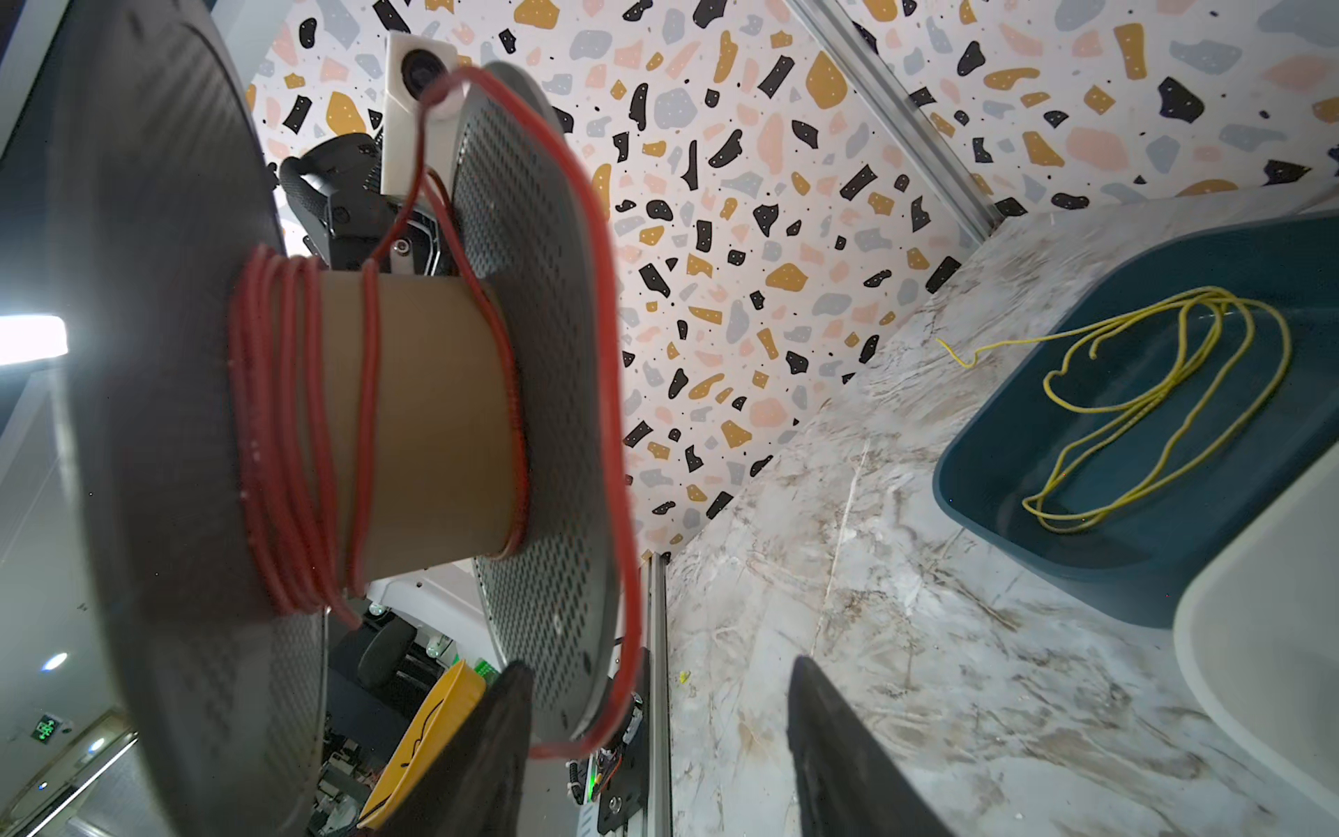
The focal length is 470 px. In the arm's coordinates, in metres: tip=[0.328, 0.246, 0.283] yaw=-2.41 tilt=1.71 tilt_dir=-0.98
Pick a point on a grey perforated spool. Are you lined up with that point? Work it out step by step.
Grey perforated spool: at (551, 591)
Where the gripper would land, going straight down: below the image
Offset right in the image: about -0.020 m
Offset up in the image: about 0.031 m
Image right, in the arm's axes = (cos(yaw), sin(yaw)) = (cos(-2.41), sin(-2.41)) = (-0.744, -0.668)
Image up, in the arm's axes = (-sin(yaw), cos(yaw)) = (0.668, -0.744)
Move = offset right * image right + offset up * image up = -0.020 * (-0.744, -0.668) + 0.031 * (0.668, -0.744) = (0.036, -0.010) m
New position = tip + move = (0.328, 0.246) + (0.036, -0.010) = (0.364, 0.236) m
Length of the move = sqrt(0.036^2 + (-0.010)^2) = 0.037 m
Lined up (within 0.02 m)? 0.037 >= 0.02, so no
